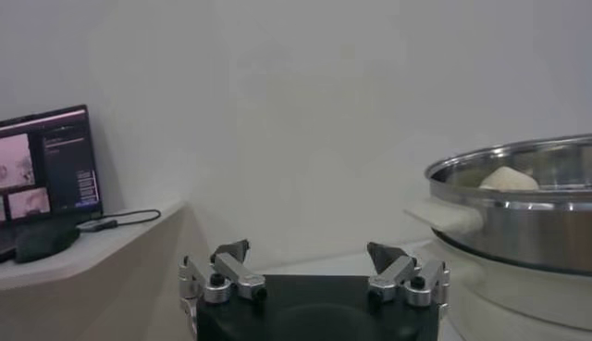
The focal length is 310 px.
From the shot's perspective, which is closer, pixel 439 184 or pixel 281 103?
pixel 439 184

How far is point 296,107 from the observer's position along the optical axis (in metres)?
0.683

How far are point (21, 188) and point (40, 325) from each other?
0.367 meters

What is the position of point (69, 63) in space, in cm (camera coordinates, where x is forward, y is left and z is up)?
(69.2, 52.4, 24.8)

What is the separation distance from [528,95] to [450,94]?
0.553 ft

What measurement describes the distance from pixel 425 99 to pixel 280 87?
0.321 metres

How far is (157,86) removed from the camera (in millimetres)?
689

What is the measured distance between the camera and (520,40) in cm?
64.7

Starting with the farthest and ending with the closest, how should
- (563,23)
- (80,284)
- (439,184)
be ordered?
(80,284)
(563,23)
(439,184)

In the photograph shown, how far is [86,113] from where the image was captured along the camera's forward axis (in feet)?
2.244

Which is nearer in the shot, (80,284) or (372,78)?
(372,78)

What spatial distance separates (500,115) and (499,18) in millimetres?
205

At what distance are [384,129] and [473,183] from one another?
0.260 metres

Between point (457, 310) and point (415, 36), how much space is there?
1.785ft

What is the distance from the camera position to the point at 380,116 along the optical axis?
0.679m

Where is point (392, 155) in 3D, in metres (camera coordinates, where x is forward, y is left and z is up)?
(0.687, -0.215, 0.038)

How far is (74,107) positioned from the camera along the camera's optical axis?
2.242 feet

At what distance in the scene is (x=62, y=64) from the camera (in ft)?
2.273

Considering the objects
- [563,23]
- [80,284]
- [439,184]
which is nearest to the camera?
[439,184]

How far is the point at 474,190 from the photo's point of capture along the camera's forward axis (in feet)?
1.005

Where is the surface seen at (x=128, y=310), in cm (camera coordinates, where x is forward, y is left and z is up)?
(75.8, 42.6, -34.8)

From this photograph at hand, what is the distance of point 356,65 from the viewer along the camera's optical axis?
66.8cm
